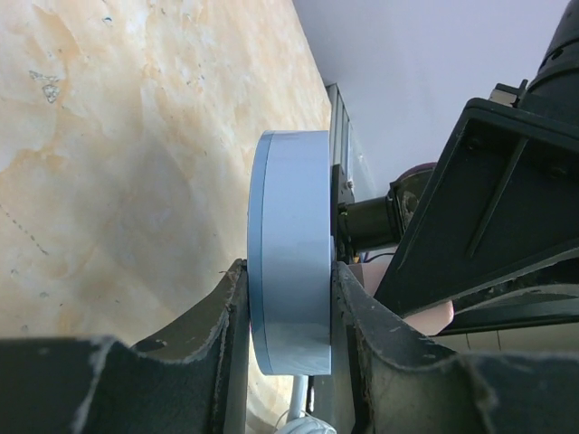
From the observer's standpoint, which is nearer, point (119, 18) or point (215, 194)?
point (119, 18)

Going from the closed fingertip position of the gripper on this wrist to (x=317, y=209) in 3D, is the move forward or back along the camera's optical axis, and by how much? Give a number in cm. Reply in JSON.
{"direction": "back", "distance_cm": 2.1}

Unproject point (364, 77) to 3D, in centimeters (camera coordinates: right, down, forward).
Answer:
(13.1, -24.6, 68.5)

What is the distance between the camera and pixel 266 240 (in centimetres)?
12.6

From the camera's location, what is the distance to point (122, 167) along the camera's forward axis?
170 mm

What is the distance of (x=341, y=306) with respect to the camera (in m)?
0.097

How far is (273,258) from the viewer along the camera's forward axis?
12.6 cm

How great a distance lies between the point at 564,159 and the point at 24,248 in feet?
0.604

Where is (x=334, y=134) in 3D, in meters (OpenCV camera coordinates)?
(0.068, -0.127, 0.598)

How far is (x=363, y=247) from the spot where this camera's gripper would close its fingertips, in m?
0.331

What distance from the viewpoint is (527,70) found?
64.3 centimetres

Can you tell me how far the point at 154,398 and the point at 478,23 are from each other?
717 millimetres

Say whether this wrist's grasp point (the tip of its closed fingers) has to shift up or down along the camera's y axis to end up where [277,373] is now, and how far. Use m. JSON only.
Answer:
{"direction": "down", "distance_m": 0.042}

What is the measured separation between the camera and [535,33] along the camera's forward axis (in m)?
0.602

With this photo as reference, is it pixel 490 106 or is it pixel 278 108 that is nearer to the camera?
pixel 490 106

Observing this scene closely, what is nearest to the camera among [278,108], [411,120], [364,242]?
[278,108]

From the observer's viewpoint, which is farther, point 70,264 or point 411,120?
point 411,120

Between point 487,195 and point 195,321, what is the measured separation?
0.116 m

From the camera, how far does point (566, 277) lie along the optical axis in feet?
0.577

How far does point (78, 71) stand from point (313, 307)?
5.23 inches

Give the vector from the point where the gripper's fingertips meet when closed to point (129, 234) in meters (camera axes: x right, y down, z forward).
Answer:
(-0.069, -0.012, 0.017)

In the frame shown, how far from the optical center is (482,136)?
0.147m

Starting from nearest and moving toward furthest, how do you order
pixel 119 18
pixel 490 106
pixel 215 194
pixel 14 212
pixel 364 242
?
1. pixel 14 212
2. pixel 490 106
3. pixel 119 18
4. pixel 215 194
5. pixel 364 242

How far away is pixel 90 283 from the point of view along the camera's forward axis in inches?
5.64

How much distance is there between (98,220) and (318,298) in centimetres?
9.1

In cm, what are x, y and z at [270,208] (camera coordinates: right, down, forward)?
(-0.6, -0.3, 12.8)

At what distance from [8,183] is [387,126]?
27.67 inches
